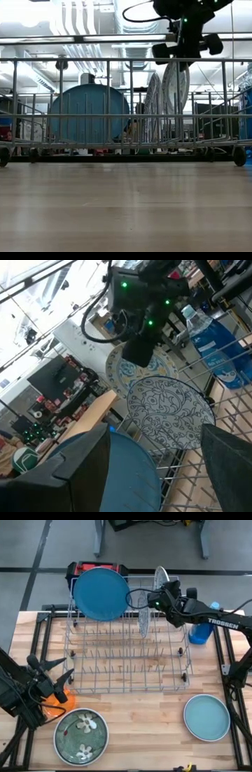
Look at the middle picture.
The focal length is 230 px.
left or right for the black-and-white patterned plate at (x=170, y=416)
right
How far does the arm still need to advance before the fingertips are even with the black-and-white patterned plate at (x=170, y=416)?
39.4 cm
